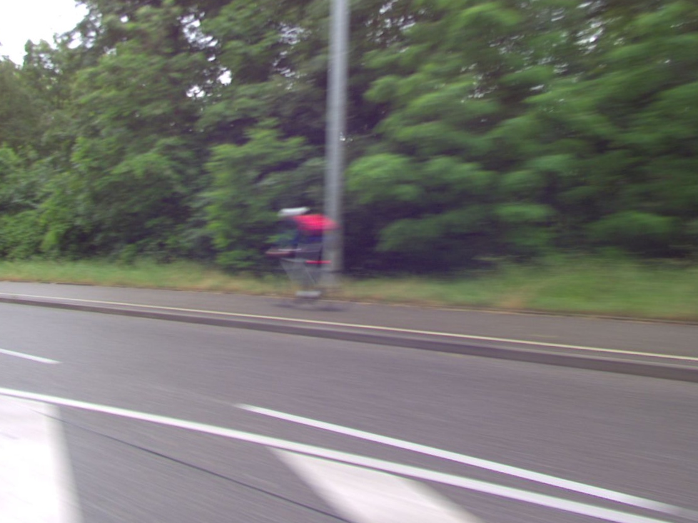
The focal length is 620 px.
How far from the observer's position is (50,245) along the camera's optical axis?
820 inches

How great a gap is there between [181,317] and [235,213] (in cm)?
538

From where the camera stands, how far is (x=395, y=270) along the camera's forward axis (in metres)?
15.5

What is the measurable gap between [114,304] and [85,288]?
16.2 feet

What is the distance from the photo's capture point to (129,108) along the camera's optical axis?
18721mm

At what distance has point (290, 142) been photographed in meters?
14.5

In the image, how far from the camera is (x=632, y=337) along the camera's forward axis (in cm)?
778

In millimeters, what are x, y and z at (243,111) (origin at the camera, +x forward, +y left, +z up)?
(16435, 2842, 3940)

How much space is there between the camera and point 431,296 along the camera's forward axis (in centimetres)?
1110

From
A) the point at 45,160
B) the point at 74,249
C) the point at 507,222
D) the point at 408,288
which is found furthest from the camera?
the point at 45,160

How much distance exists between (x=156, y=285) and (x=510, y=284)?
28.7 ft

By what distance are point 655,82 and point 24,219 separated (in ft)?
69.4

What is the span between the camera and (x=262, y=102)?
54.9 feet

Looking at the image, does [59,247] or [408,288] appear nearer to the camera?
[408,288]

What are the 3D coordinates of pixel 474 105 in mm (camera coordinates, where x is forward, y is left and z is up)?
(11485, -2252, 2752)

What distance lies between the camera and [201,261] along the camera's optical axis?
18349 millimetres

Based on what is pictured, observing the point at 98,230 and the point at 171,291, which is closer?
the point at 171,291

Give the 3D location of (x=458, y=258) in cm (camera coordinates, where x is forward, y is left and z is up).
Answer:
(1347, -226, 8)

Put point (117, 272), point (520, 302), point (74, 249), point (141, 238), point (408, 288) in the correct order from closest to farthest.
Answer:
point (520, 302) < point (408, 288) < point (117, 272) < point (141, 238) < point (74, 249)

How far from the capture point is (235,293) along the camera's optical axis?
13.7 meters

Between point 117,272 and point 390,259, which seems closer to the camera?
point 390,259

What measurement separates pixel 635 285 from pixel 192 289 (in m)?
9.16

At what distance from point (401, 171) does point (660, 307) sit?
463cm
